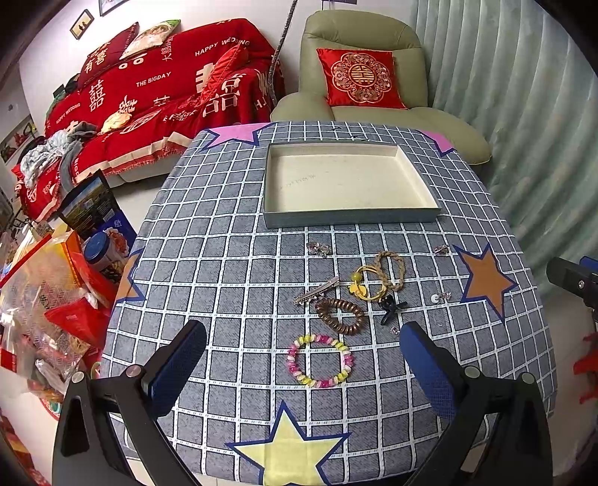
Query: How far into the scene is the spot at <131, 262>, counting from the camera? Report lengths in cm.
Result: Approximately 31.5cm.
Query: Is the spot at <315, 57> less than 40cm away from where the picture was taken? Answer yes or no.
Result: no
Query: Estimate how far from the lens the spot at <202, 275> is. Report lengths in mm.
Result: Its depth is about 307mm.
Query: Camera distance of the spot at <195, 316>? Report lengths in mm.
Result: Maybe 271mm.
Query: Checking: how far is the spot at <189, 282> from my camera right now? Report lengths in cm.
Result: The camera is 30.0cm from the spot at <189, 282>.
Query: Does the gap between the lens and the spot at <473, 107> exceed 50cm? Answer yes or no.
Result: yes
